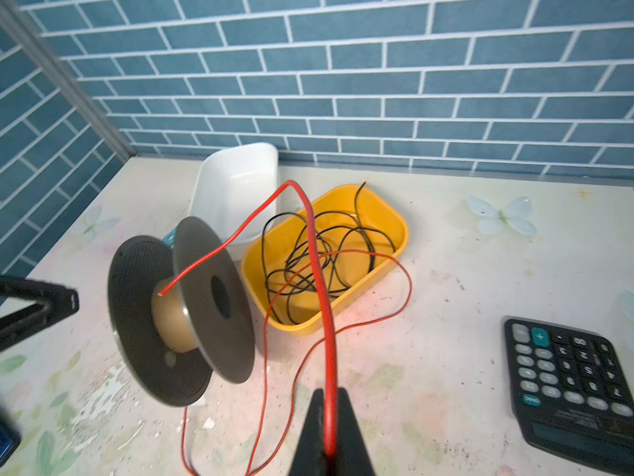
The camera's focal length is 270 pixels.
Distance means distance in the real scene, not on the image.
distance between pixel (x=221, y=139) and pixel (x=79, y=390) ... 0.533 metres
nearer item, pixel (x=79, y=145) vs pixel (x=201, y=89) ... Pixel (x=201, y=89)
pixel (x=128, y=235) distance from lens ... 0.590 metres
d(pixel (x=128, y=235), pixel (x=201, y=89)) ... 0.330 metres
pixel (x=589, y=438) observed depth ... 0.255 metres
